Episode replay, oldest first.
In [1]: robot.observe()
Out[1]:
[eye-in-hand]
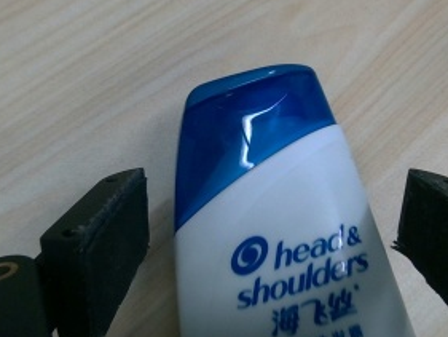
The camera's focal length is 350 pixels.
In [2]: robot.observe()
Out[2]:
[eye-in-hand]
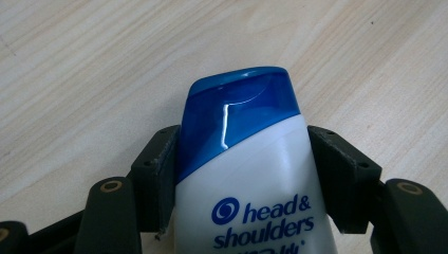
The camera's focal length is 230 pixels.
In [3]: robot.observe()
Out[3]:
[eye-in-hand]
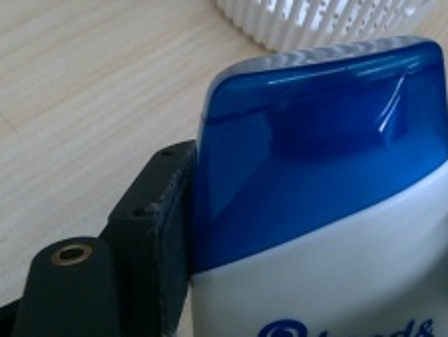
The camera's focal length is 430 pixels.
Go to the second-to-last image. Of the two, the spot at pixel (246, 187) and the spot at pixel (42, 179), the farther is the spot at pixel (42, 179).
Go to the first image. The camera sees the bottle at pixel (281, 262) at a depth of 8 cm.
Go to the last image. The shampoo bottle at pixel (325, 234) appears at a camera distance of 7 cm.
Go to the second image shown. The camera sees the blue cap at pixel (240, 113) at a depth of 7 cm.
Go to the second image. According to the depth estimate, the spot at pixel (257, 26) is 12 cm from the camera.
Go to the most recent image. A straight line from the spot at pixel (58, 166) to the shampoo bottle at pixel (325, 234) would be 15 cm long.
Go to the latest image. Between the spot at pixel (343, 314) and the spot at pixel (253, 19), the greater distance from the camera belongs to the spot at pixel (253, 19).
